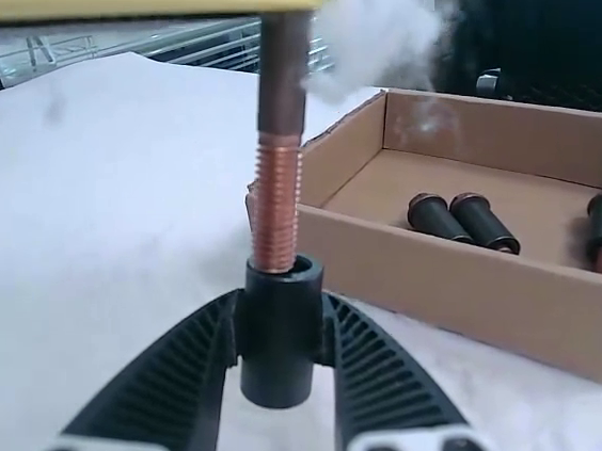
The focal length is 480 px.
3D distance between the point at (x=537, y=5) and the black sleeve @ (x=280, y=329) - 0.652 m
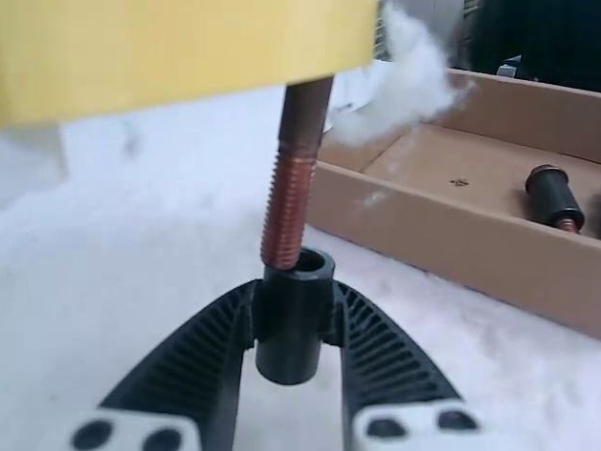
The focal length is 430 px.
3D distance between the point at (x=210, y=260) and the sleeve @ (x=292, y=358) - 0.111 m
